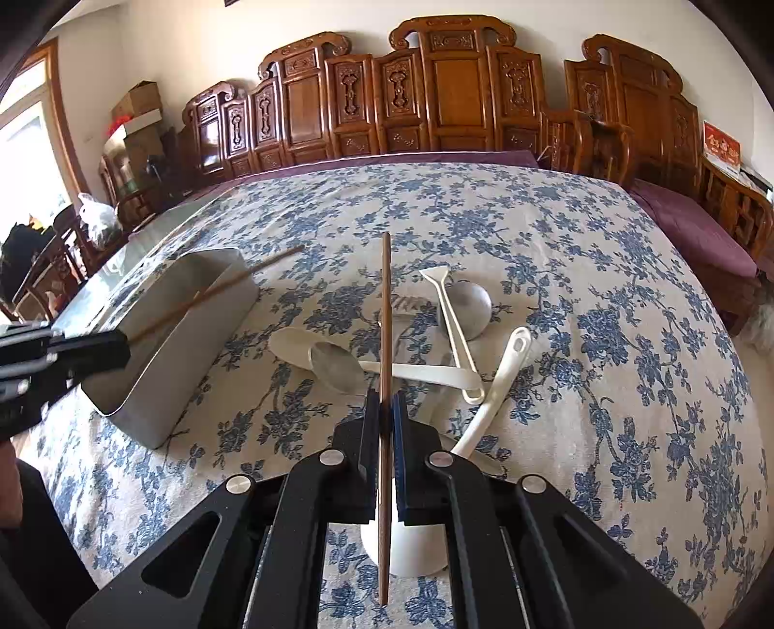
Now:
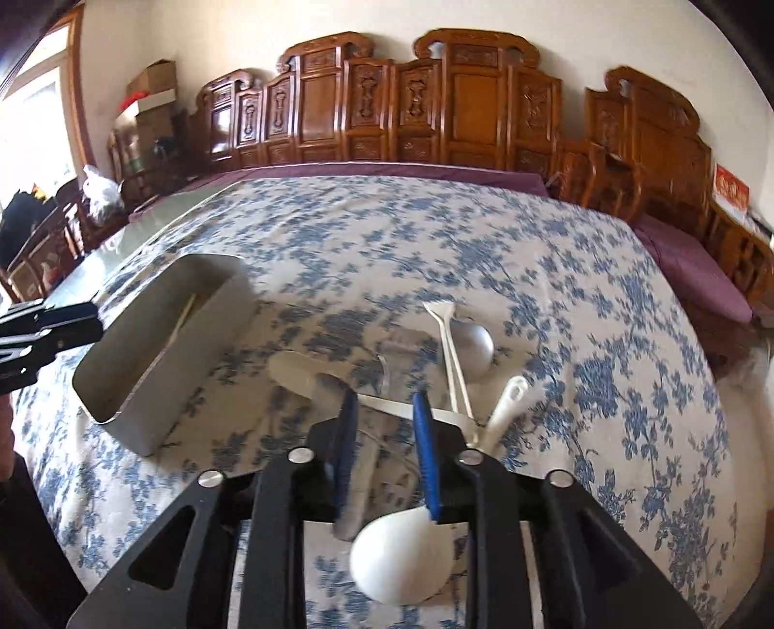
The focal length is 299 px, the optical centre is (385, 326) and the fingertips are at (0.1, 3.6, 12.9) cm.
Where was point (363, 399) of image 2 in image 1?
[364, 364]
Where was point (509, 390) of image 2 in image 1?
[512, 342]
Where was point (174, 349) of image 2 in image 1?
[175, 339]
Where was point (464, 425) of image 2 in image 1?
[468, 381]
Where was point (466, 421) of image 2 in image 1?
[469, 377]
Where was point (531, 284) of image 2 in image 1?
[527, 245]
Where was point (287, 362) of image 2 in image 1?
[288, 339]
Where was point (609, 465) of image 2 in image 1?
[626, 412]
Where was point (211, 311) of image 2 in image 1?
[211, 299]
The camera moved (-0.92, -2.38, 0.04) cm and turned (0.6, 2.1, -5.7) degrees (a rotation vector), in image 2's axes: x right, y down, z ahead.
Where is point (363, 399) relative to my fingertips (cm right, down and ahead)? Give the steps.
Same point in image 1: (364, 364)
Lens distortion: small
Corrected for the turn = (364, 364) rotated by (-0.6, -2.1, 5.7) degrees = (349, 364)
Disparity in y = 364 − 399 = -35 px
Pixels from centre = 364 − 326 = 38 px
Depth = (focal length × move down − pixels from centre × move ahead) / disparity = (299 × (-2.38) − 38 × 0.04) / (-35) = (-711.62 − 1.52) / (-35) = -713.14 / (-35) = 20.4 cm
Right of the camera = (x − centre x) × depth / focal length = (363 − 385) × 20.4 / 299 = -1.5 cm
Down from the camera = (y − centre y) × depth / focal length = (399 − 326) × 20.4 / 299 = 5.0 cm
From the fingertips = (right, down, depth) − fingertips = (-1.5, 5.0, 20.4) − (0.1, 3.6, 12.9) = (-1.6, 1.4, 7.5) cm
Between the fingers? no
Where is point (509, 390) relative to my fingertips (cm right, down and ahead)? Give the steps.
Same point in image 1: (512, 342)
Lens distortion: too large to triangulate
Depth ≈ 19.6 cm
Right of the camera ≈ 8.8 cm
Down from the camera ≈ 4.5 cm
From the fingertips = (right, down, depth) − fingertips = (8.8, 4.5, 19.6) − (0.1, 3.6, 12.9) = (8.7, 0.9, 6.7) cm
Between the fingers? no
